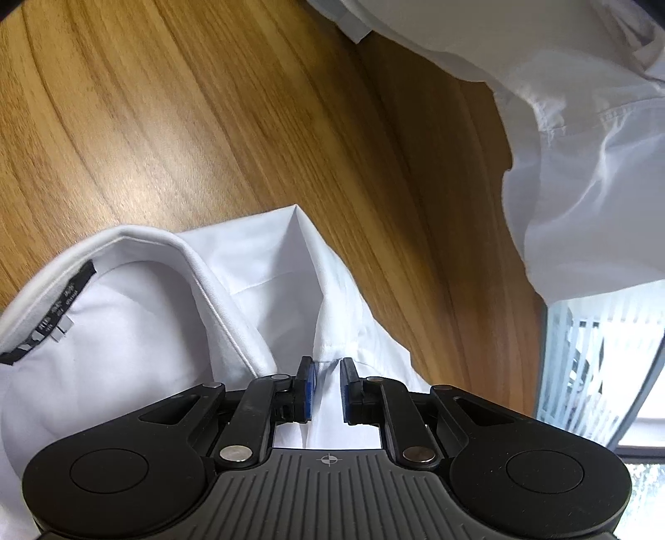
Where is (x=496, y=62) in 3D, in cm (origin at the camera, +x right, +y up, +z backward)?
(10.2, 13.9, -13.7)

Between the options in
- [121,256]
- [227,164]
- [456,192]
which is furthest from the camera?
[456,192]

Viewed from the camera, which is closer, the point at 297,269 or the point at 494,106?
the point at 297,269

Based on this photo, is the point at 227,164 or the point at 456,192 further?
the point at 456,192

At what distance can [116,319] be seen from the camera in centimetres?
10.7

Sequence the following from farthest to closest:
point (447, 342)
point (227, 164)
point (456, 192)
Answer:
1. point (447, 342)
2. point (456, 192)
3. point (227, 164)

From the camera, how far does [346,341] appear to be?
15.0cm

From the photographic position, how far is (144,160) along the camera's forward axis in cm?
11.5

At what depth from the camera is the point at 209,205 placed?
0.144 metres

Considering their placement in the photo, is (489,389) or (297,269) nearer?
(297,269)

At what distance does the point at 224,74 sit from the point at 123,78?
6.1 centimetres

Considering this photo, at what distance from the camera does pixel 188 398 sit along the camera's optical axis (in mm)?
78

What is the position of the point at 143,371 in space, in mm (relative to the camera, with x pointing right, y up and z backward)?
(-82, -38, -113)

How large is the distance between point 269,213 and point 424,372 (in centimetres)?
26.5

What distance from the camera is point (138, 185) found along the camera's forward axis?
114 mm

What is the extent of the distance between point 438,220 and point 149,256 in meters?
0.289

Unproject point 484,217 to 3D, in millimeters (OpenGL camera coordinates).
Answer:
(156, 69, -290)

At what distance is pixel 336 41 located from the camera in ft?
0.686

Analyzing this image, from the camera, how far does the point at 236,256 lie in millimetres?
146

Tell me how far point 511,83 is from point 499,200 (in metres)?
0.147

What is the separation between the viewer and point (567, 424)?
0.446m

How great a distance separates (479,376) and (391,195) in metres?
0.354

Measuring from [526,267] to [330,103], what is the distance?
233 mm
